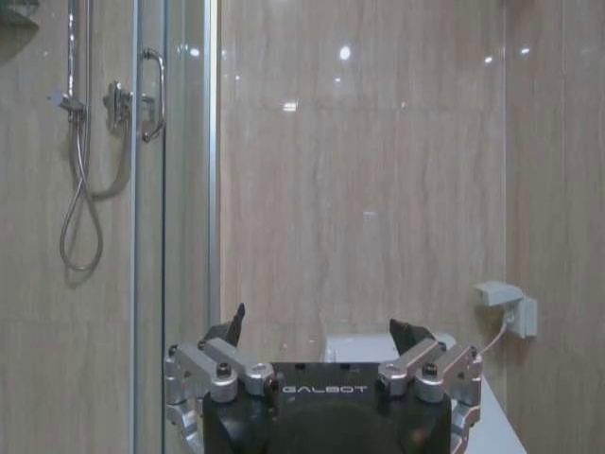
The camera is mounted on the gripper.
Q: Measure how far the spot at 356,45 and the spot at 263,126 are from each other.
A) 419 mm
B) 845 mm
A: A
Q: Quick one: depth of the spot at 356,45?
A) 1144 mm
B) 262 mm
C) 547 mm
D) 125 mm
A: A
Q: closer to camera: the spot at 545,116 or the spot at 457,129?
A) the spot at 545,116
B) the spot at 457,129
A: A
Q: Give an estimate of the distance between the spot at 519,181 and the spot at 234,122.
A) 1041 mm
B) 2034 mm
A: A
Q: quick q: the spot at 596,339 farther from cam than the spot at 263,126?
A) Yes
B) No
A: B
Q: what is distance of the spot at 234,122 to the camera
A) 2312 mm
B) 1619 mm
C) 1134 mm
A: C
